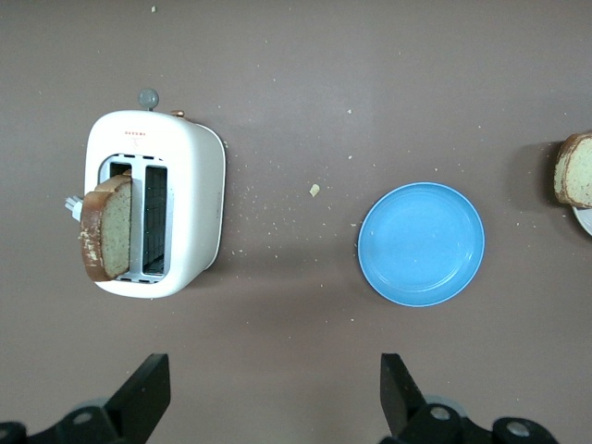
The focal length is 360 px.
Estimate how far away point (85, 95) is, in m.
0.547
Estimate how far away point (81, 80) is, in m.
0.543
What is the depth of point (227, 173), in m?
0.564
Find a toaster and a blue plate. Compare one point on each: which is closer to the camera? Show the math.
Toaster: pixel (176, 159), depth ≈ 40.3 cm
Blue plate: pixel (422, 236), depth ≈ 57.2 cm
Compare the depths: 40.3 < 57.2
Answer: toaster
